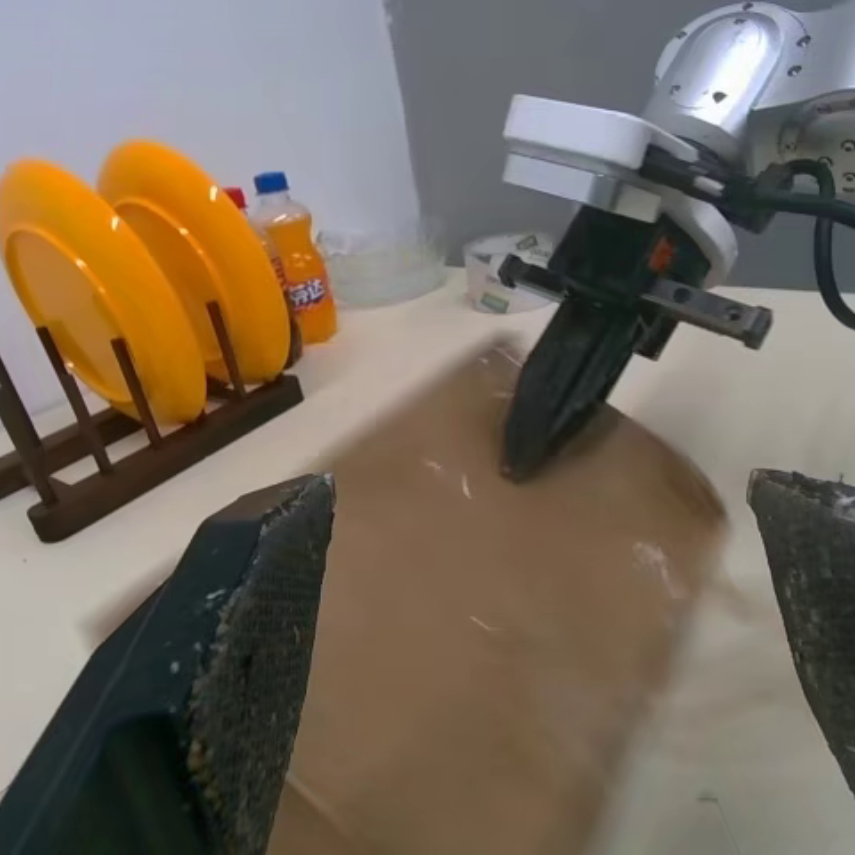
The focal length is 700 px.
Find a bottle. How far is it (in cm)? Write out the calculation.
Location: (282, 218)
Opposite edges: (262, 175), (331, 335)
Apparent size = √((331 - 262)² + (335 - 175)²) = 174 px
True size ≈ 15.6 cm
Distance from the camera = focal length × true size / apparent size = 700 × 15.6 / 174 = 62.8 cm
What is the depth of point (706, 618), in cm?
28.4
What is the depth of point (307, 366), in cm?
62.5
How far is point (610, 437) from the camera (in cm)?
26.5
